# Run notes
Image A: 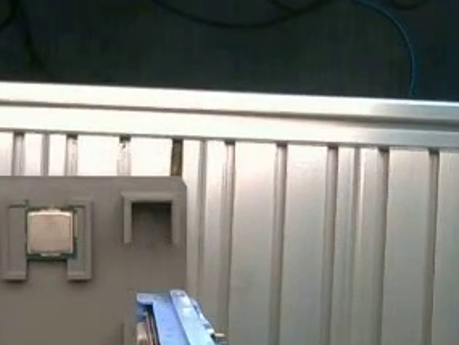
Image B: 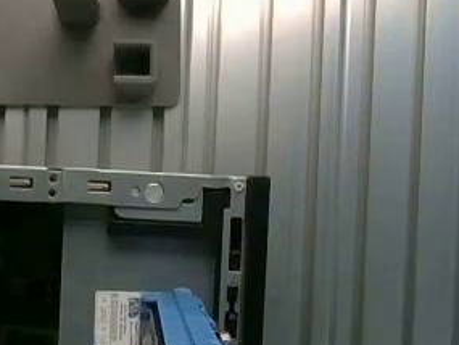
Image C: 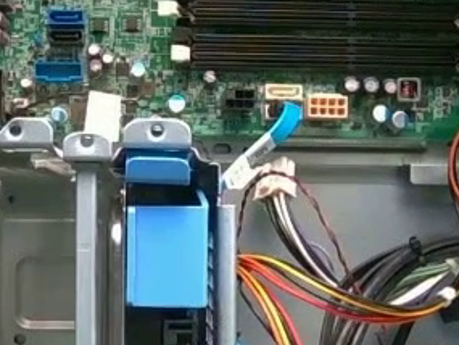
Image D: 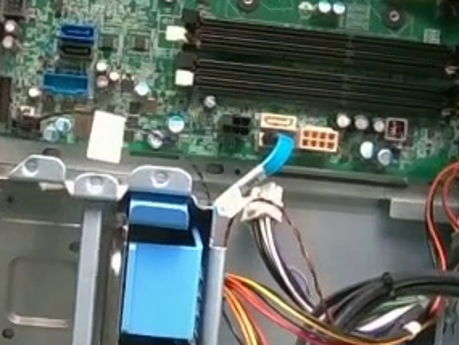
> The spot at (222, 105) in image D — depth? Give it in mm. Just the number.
322
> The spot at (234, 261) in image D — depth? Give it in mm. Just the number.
334
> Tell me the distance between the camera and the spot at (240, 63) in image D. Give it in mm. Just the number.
321
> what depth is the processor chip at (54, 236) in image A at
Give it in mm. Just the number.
446
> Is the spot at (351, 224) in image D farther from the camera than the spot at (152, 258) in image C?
Yes
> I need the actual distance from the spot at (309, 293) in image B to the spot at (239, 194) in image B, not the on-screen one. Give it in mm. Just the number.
200
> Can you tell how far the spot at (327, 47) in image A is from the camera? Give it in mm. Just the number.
1360
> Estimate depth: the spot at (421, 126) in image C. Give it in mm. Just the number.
323
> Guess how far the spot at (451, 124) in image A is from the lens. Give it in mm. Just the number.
518
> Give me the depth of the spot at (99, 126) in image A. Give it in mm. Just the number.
475
